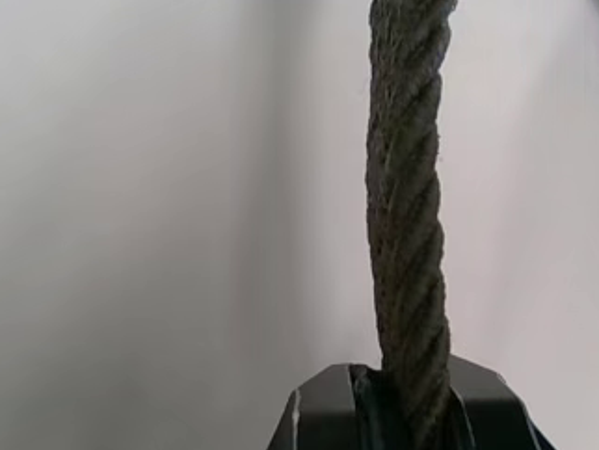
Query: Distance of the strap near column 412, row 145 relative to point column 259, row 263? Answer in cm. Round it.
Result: 7cm
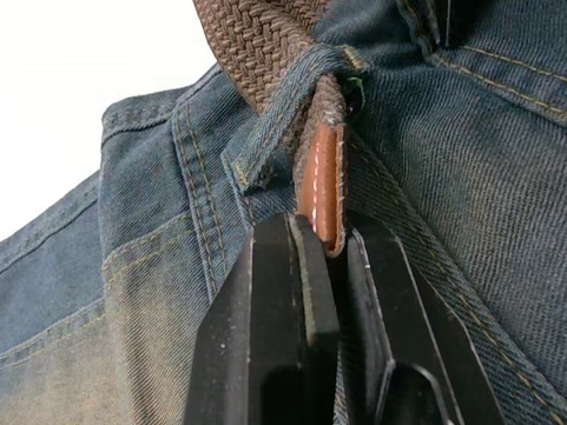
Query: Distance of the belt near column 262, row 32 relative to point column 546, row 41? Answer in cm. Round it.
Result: 7cm
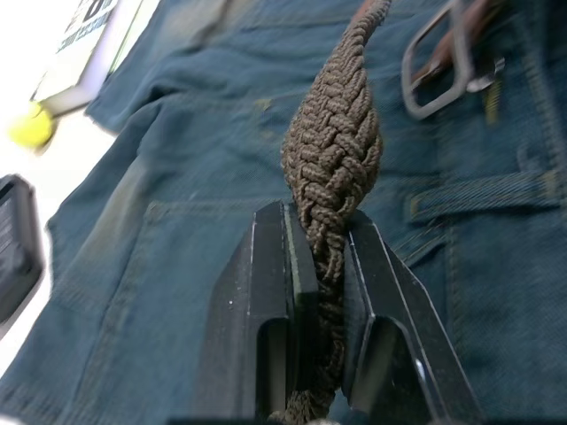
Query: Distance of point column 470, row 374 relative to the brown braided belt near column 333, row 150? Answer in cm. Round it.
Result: 10cm
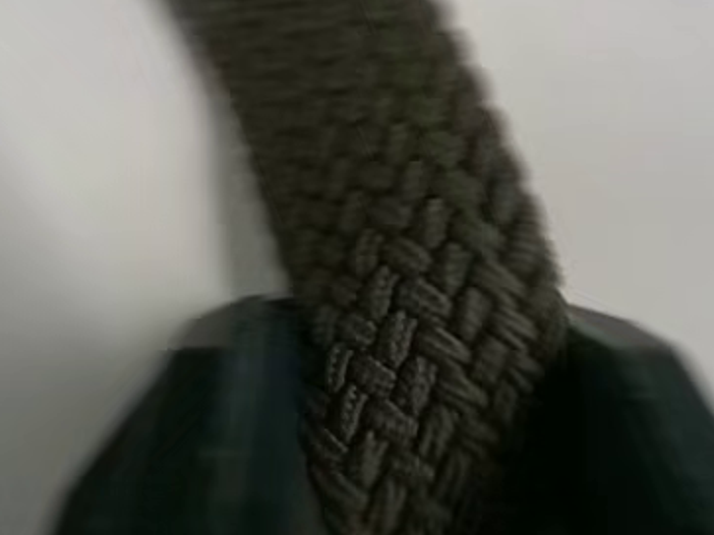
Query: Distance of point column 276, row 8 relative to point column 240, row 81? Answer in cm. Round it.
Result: 1cm
